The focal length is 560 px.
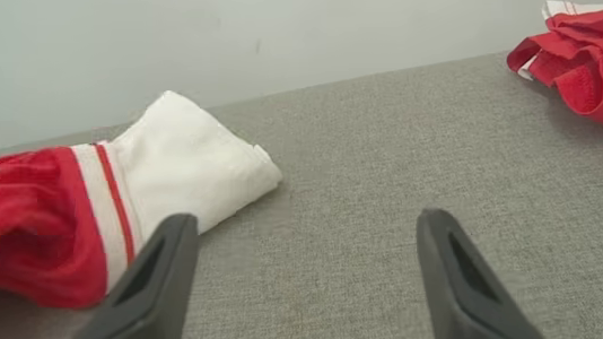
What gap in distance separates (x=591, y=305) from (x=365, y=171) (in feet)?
0.44

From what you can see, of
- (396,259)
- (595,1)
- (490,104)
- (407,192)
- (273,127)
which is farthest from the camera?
(595,1)

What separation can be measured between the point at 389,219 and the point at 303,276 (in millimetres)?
50

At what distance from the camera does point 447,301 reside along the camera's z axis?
3.37 inches

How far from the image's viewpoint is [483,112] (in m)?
0.33

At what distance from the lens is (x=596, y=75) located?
27.7cm

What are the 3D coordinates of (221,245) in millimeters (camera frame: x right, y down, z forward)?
(-38, 37, 271)

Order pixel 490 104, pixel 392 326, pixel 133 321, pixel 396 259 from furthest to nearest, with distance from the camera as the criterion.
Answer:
pixel 490 104 → pixel 396 259 → pixel 392 326 → pixel 133 321

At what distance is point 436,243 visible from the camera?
9.5 centimetres

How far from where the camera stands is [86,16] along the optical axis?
582 millimetres

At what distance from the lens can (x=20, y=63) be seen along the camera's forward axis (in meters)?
0.61

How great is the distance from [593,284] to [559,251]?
2.0 centimetres

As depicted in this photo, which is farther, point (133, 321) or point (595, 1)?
point (595, 1)

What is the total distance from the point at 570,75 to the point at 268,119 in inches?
7.82

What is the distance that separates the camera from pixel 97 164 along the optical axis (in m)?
0.25

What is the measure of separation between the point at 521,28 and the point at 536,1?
0.100 feet

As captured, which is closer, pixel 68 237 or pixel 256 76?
pixel 68 237

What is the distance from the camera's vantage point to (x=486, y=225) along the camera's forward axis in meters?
0.24

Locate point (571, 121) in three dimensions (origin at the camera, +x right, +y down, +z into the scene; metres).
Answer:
(0.152, -0.027, 0.305)

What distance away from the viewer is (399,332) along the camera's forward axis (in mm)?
208

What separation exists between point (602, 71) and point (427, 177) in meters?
0.10

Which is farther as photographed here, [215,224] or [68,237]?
[215,224]

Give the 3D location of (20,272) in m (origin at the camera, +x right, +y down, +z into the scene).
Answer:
(-0.117, 0.043, 0.235)
